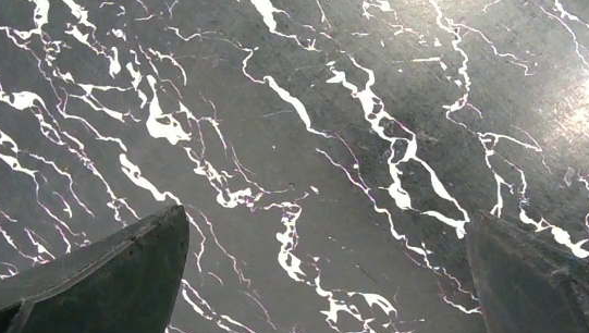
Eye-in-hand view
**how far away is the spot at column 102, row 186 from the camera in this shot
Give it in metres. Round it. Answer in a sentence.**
From the viewpoint of this photo, the spot at column 102, row 186 is 0.42 metres away.

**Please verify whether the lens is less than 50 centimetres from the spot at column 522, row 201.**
yep

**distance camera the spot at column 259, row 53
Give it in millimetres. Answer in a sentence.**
From where the picture was taken, the spot at column 259, row 53 is about 342 millimetres away.

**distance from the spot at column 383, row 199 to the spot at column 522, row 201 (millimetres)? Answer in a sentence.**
The straight-line distance between the spot at column 383, row 199 and the spot at column 522, row 201 is 94 millimetres.

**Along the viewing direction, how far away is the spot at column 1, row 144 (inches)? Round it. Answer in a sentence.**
The camera sees the spot at column 1, row 144 at a depth of 18 inches.

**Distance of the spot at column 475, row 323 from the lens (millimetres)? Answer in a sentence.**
The spot at column 475, row 323 appears at a camera distance of 338 millimetres.

